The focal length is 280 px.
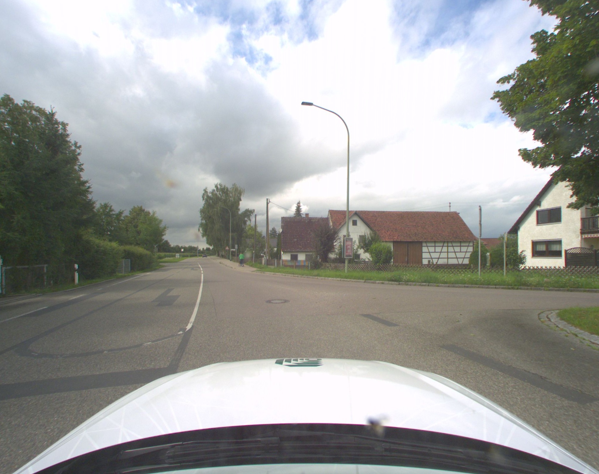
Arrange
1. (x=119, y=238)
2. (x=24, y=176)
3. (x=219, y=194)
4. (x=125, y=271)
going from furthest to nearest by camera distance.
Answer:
(x=219, y=194), (x=119, y=238), (x=125, y=271), (x=24, y=176)

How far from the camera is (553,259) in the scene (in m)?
24.2

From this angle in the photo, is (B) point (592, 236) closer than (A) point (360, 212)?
Yes

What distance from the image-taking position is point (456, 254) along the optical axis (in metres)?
41.3

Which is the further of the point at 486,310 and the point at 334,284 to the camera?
the point at 334,284

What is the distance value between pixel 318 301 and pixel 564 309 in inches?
236

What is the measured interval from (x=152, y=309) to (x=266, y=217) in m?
27.4

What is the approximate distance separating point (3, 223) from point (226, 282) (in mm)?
10050

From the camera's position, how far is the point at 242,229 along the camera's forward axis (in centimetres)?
7190

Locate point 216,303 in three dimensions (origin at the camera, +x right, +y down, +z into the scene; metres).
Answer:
(-2.60, 2.07, 8.78)

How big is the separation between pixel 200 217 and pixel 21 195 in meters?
59.6

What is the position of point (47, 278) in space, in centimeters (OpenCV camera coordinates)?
(-1300, 212, 1431)

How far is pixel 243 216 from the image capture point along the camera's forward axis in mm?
74985

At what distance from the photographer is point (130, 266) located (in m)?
26.4

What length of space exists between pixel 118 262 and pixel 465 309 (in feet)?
78.3

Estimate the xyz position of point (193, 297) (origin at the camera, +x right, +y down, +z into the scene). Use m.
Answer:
(-3.80, 2.14, 9.94)

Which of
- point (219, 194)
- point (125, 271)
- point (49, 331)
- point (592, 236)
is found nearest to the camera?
point (49, 331)

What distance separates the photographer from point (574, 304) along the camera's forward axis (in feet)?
26.4

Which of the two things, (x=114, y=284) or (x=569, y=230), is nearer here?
(x=114, y=284)

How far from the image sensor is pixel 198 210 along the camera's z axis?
6723 centimetres

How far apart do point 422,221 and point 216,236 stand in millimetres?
45705

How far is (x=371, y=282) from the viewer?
565 inches

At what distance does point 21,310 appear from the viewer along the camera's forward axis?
8346 millimetres
